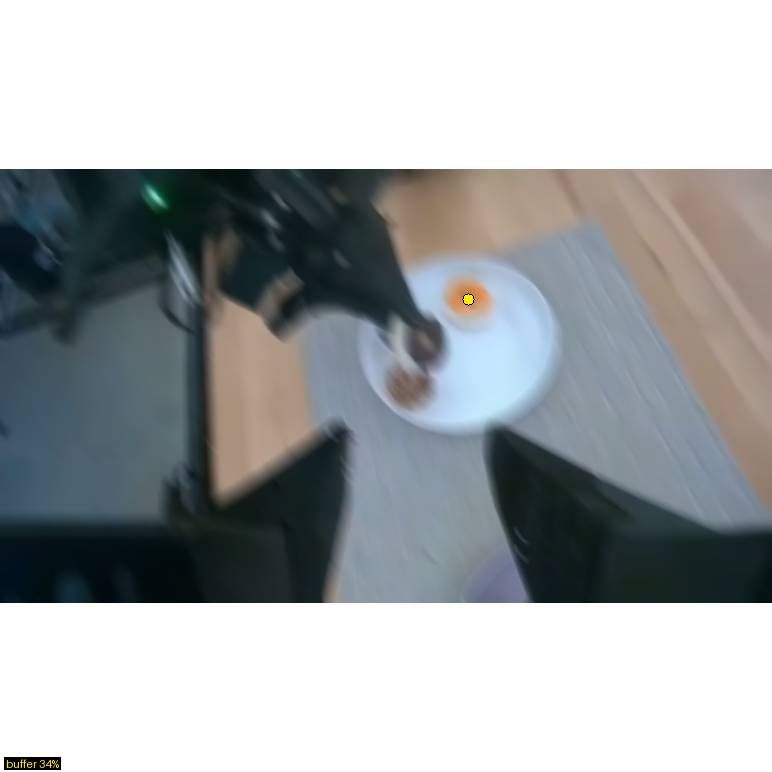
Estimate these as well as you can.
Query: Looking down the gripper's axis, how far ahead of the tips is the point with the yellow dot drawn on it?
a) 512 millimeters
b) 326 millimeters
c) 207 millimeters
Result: b
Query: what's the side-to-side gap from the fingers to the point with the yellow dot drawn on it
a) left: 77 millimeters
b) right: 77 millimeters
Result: b
